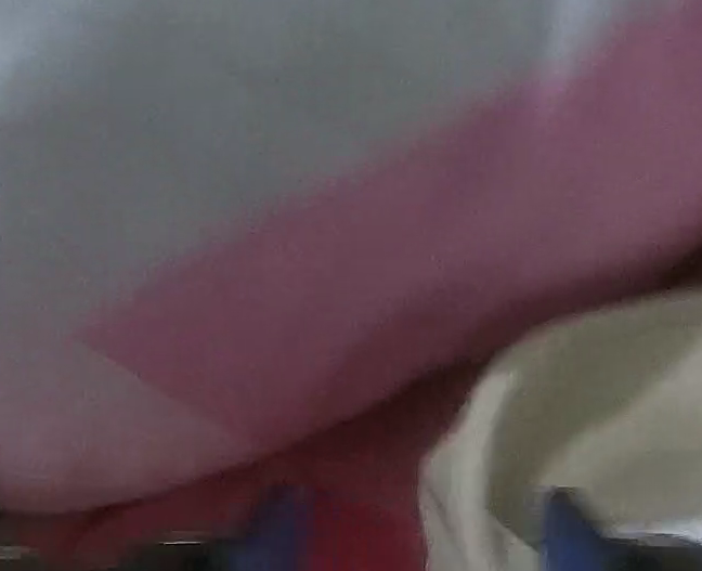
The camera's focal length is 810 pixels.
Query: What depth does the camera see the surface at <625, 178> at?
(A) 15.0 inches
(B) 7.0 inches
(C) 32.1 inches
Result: (B) 7.0 inches
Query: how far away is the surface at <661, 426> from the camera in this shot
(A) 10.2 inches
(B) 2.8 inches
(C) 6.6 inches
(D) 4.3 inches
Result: (C) 6.6 inches
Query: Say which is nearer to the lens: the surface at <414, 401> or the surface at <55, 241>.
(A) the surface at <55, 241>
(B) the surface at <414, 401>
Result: (A) the surface at <55, 241>
